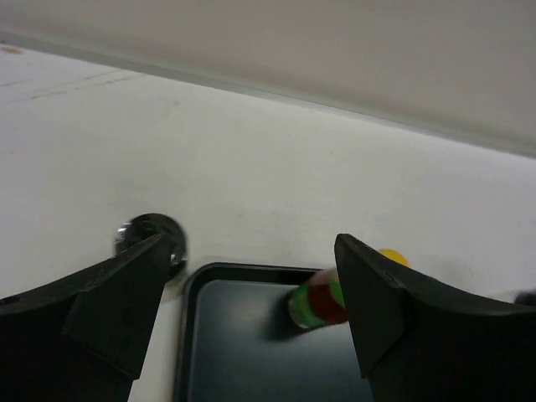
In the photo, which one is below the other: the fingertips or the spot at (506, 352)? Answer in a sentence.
In the photo, the spot at (506, 352) is below the fingertips.
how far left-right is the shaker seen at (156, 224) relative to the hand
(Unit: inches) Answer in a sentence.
The lateral offset of the shaker seen at (156, 224) from the gripper fingertips is 3.5 in left.
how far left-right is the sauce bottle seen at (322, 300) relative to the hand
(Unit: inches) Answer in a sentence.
The lateral offset of the sauce bottle seen at (322, 300) from the gripper fingertips is 2.3 in right.
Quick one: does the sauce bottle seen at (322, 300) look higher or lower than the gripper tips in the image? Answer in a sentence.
In the image, the sauce bottle seen at (322, 300) appears lower than the gripper tips.
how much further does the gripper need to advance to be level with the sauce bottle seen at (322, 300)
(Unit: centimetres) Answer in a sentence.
Counting only the direction the gripper points, the sauce bottle seen at (322, 300) is ahead of the jaw tips by 3.8 cm.
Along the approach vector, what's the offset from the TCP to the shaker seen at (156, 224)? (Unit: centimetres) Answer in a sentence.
In the pointing direction, the distance still to close between the jaws and the shaker seen at (156, 224) is 8.7 cm.
